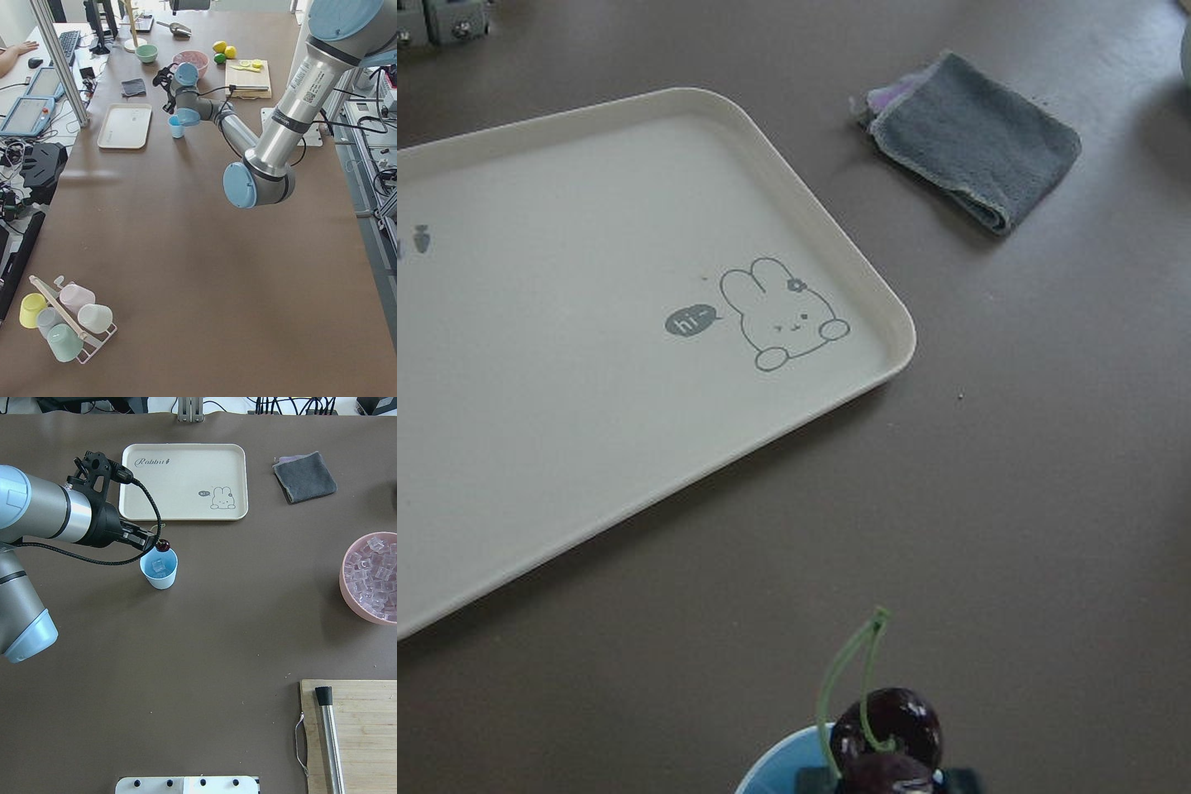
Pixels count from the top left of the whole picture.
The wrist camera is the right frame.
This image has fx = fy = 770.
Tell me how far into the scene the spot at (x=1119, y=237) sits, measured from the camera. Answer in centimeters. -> 51.1 cm.
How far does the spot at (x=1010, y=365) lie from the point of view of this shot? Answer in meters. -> 0.431 m.
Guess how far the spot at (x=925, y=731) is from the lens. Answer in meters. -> 0.198 m.
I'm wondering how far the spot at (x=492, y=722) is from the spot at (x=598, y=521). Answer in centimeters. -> 8.2 cm.
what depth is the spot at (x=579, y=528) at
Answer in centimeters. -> 32.6 cm.
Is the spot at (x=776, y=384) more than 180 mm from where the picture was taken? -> Yes.
